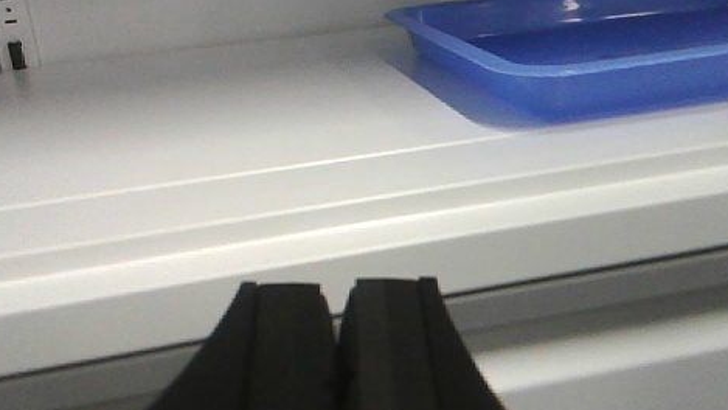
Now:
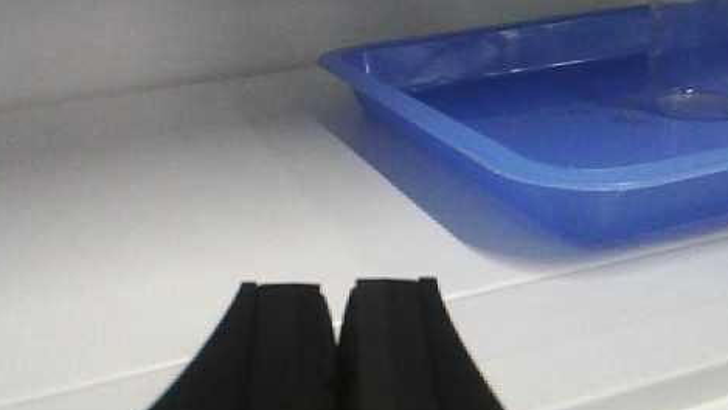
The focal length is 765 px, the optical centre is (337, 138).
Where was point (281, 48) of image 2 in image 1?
[358, 12]
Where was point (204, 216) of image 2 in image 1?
[303, 107]
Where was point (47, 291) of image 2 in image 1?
[210, 138]
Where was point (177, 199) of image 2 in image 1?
[285, 99]
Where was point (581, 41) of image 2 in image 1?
[594, 7]
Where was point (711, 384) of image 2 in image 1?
[594, 175]
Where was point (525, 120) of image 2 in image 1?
[535, 59]
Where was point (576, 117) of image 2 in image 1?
[573, 57]
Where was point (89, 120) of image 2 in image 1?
[215, 58]
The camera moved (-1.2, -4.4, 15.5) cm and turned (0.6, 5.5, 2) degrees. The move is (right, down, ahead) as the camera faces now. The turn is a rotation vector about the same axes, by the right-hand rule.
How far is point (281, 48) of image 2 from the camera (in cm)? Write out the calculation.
Same point in image 1: (358, 12)
Lens distortion: small
With the camera's turn undone = (358, 12) rotated by (-0.6, -5.5, -2) degrees = (280, 21)
Disparity in y = 21 - 48 = -27 px
Pixels from centre = 21 - 138 = -117 px
Depth = (focal length * move down - pixels from centre * move ahead) / disparity = (765 * (-4.4) - (-117) * 15.5) / (-27) = (-3366 - (-1813.5)) / (-27) = -1552.5 / (-27) = 57.5 cm
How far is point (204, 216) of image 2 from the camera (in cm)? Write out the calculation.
Same point in image 1: (303, 107)
Lens distortion: small
With the camera's turn undone = (303, 107) rotated by (-0.6, -5.5, -2) degrees = (228, 117)
Disparity in y = 117 - 216 = -99 px
Pixels from centre = 117 - 138 = -21 px
Depth = (focal length * move down - pixels from centre * move ahead) / disparity = (765 * (-4.4) - (-21) * 15.5) / (-99) = (-3366 - (-325.5)) / (-99) = -3040.5 / (-99) = 30.7 cm
